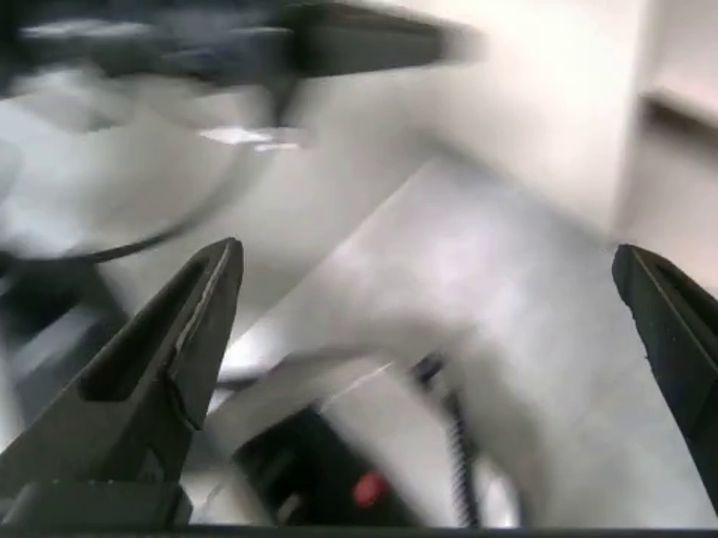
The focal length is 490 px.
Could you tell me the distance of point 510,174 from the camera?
2.451ft

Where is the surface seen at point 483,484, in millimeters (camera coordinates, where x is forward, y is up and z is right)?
(717, -322, 186)

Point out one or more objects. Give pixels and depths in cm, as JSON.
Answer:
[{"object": "grey floor", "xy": [519, 299], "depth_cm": 82.0}]

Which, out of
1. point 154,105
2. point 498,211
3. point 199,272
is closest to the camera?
point 199,272

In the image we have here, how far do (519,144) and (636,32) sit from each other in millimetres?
271

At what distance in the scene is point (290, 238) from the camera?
3.080ft

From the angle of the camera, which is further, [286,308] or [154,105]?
[286,308]

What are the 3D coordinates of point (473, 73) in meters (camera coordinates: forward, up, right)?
(0.619, 0.251, 0.147)

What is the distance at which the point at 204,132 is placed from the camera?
714 millimetres

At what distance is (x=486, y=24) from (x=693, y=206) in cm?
40.0

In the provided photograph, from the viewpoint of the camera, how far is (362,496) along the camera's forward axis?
2.327ft

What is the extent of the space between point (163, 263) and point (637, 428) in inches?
29.90

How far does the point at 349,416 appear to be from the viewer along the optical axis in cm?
84.4

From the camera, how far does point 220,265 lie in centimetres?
10.4

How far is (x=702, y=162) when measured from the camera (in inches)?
26.65

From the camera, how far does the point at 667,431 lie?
25.80 inches

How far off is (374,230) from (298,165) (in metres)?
0.23
